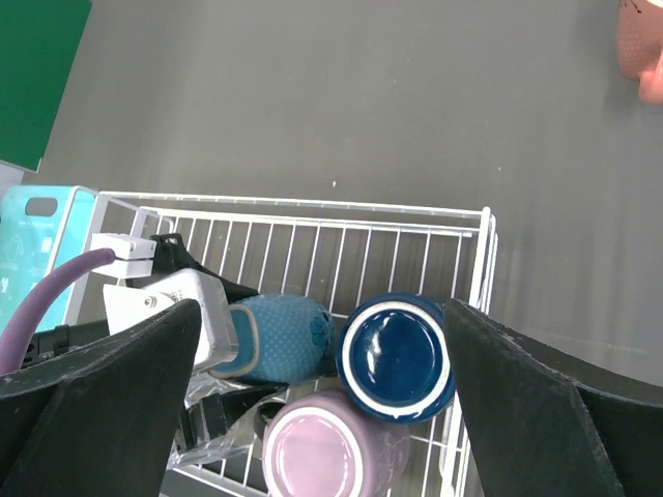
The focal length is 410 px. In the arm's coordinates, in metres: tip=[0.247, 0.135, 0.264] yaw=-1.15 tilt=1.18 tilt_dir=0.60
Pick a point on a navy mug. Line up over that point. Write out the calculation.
Navy mug: pixel (396, 358)
Going straight down, the gripper lands at: (399, 330)
Gap right in the image ≈ -0.004 m
Gap up in the image ≈ -0.018 m
Image right, in the arm's axes = (cos(yaw), sin(yaw)) = (cos(-1.15), sin(-1.15)) = (0.408, -0.913)
Image up, in the arm's axes = (-sin(yaw), cos(yaw)) = (0.913, 0.408)
Move = gap right · image right + gap up · image up = -0.004 · (0.408, -0.913) + (-0.018) · (0.913, 0.408) = (-0.018, -0.004) m
Goal = tip + move = (0.247, 0.135) + (-0.018, -0.004) = (0.229, 0.131) m
Length of the move = √((-0.018)² + (-0.004)²) = 0.018 m
Lined up to begin with (within 0.02 m)? 0.018 < 0.02, so yes
